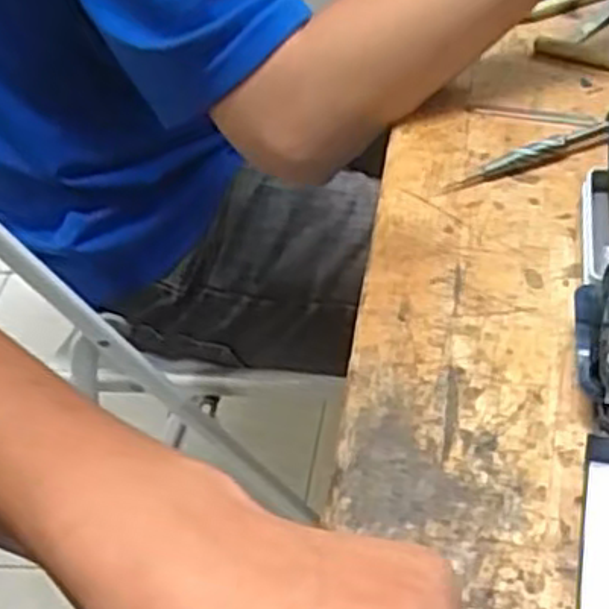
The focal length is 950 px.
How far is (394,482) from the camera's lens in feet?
1.226

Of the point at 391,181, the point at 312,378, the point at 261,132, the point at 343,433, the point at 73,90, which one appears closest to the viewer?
the point at 343,433

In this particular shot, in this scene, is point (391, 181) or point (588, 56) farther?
point (588, 56)

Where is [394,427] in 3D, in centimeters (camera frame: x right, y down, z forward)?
(3.8, 5.2, 39.7)

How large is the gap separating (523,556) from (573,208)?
22.2cm

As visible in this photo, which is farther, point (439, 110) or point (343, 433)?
point (439, 110)

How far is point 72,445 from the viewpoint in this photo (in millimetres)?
292

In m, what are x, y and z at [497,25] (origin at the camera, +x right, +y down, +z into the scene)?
(0.117, -0.168, 0.572)

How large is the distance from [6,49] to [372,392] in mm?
439

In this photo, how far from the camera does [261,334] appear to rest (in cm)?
81.0

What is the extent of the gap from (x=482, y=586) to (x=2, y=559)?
0.989m

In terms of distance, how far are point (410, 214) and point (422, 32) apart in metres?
0.126

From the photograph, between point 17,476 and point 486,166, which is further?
point 486,166

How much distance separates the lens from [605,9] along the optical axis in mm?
659

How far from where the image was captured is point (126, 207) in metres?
0.775

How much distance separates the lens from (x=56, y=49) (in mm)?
690

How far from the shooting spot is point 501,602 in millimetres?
330

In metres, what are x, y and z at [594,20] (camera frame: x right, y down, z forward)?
(0.202, -0.198, 0.654)

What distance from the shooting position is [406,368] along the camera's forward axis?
16.69 inches

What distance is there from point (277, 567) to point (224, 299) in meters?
0.538

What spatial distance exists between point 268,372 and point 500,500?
0.490 metres

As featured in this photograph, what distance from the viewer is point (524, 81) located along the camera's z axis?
606 millimetres

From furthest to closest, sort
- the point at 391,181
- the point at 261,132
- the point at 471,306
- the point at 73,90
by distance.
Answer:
the point at 73,90, the point at 261,132, the point at 391,181, the point at 471,306
